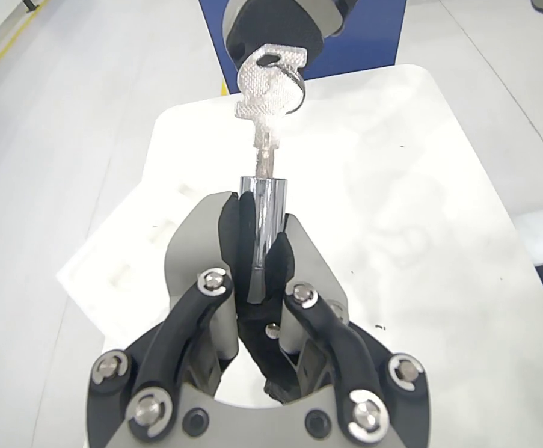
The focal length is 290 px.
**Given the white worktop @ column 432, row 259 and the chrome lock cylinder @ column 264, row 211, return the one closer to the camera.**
The chrome lock cylinder

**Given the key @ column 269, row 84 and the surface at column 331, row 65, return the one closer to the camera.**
The key @ column 269, row 84

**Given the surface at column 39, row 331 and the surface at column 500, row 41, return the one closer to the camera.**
The surface at column 39, row 331

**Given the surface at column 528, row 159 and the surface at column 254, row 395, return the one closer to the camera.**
The surface at column 254, row 395

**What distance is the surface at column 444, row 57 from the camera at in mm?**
1494 millimeters

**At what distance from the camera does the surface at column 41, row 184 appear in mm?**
1519 millimeters

